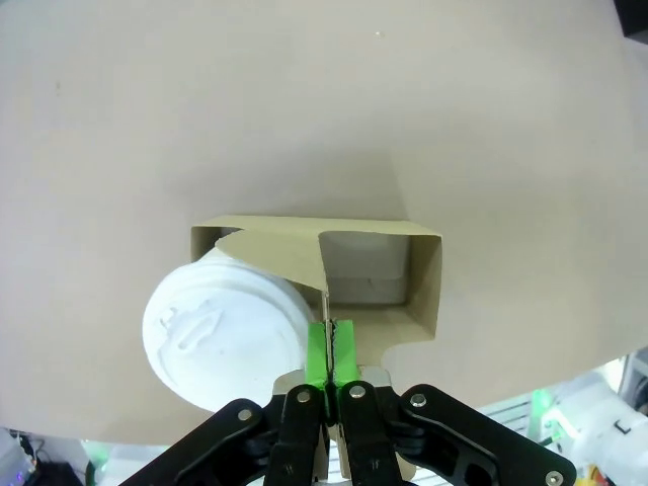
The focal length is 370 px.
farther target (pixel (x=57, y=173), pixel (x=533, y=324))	Pixel (x=533, y=324)
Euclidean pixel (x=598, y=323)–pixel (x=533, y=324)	12.4 cm
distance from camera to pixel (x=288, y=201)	33.4 cm
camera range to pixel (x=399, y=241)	34.8 cm
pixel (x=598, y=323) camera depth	38.8 cm
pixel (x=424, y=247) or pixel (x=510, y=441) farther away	Pixel (x=424, y=247)
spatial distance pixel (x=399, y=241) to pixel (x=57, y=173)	36.3 cm
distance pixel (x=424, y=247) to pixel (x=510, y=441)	25.4 cm
